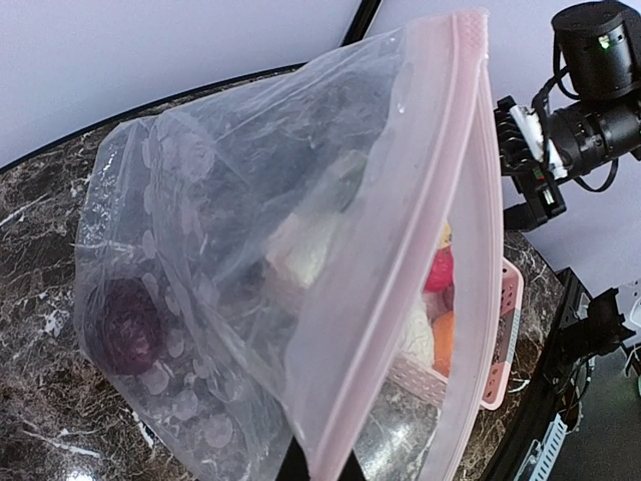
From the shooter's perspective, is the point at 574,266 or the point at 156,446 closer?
the point at 156,446

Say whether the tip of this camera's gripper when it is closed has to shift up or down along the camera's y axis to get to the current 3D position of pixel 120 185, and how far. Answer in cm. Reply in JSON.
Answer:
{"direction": "up", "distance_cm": 12.3}

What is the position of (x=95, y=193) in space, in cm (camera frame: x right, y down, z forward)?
(-26.7, -5.9, 36.4)

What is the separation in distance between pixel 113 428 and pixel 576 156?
18.19 inches

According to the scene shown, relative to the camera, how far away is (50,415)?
23.4 centimetres

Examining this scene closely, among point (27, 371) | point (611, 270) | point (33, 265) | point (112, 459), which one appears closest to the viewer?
point (112, 459)

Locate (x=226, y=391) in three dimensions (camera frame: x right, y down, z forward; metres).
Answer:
(-0.080, 0.141, 0.298)

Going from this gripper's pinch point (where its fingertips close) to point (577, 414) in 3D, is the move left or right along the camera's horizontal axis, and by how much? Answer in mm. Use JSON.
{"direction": "right", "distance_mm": 456}

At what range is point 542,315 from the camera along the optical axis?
0.508 meters

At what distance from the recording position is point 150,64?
1.447ft

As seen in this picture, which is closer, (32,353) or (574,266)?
(32,353)

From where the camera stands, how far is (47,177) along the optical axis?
355 millimetres

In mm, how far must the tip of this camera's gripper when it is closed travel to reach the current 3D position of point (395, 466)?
306

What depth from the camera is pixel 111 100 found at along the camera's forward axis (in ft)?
1.433

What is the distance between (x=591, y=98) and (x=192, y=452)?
0.450 meters

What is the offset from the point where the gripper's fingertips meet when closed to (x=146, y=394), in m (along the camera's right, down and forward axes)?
(-0.159, 0.090, 0.186)

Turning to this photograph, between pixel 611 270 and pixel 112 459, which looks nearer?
pixel 112 459

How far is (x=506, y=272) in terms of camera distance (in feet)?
1.387

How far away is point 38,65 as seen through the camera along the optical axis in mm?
303

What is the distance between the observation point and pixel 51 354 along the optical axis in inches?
10.40

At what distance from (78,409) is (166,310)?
0.139m

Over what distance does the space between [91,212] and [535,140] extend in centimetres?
43.9

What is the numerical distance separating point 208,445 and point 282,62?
0.681 meters

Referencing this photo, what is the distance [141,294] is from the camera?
324mm

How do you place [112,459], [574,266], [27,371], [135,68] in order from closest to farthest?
1. [112,459]
2. [27,371]
3. [135,68]
4. [574,266]

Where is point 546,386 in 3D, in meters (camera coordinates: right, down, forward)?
(0.377, 0.232, 0.430)

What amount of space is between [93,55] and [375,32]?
61.7 cm
